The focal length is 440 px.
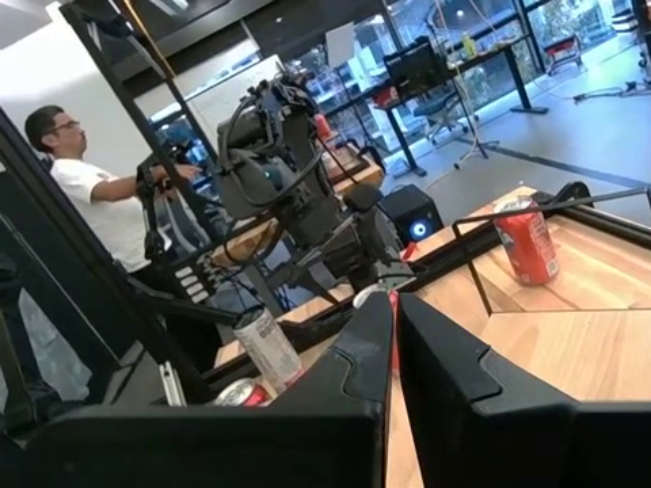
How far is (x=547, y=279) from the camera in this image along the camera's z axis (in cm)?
52.7

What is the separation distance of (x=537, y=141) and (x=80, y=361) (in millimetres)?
3249

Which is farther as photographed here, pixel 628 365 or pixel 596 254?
pixel 596 254

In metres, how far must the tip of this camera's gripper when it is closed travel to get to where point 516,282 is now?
0.511

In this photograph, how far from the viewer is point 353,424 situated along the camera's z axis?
3.5cm

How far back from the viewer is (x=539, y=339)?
413mm

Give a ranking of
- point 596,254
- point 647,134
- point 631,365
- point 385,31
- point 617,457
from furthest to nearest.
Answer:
point 385,31 > point 647,134 > point 596,254 > point 631,365 > point 617,457

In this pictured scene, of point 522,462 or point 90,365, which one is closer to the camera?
point 522,462

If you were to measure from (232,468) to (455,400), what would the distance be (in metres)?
0.037

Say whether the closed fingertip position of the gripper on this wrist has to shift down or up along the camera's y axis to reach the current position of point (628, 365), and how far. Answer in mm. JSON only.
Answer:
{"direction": "down", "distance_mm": 82}

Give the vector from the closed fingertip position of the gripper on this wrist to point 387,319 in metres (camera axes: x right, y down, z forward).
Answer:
(-0.006, -0.003, -0.020)

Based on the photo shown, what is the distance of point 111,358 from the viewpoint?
284.3 centimetres

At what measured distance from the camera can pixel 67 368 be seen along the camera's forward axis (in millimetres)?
2604

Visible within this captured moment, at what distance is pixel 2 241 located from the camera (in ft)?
8.276

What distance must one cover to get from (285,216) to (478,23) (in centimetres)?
359.4

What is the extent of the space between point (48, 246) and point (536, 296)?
285.6 centimetres

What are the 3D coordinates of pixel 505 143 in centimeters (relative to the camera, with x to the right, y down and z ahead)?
(135.5, -76.2, 325.0)

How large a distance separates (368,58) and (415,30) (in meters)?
0.454

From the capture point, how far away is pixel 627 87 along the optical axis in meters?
3.031

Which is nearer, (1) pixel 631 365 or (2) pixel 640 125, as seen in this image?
(1) pixel 631 365

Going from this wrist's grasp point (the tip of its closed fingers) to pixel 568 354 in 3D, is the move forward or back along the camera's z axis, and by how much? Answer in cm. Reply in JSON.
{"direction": "forward", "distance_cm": 27.6}

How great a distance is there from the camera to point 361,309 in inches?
3.73

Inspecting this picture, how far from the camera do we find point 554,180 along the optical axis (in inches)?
95.54

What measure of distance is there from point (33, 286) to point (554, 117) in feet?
11.911

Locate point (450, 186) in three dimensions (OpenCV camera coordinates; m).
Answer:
(0.857, -0.393, 2.976)

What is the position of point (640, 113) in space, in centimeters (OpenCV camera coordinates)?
(198.6, -82.5, 263.6)

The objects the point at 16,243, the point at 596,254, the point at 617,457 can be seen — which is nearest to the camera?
the point at 617,457
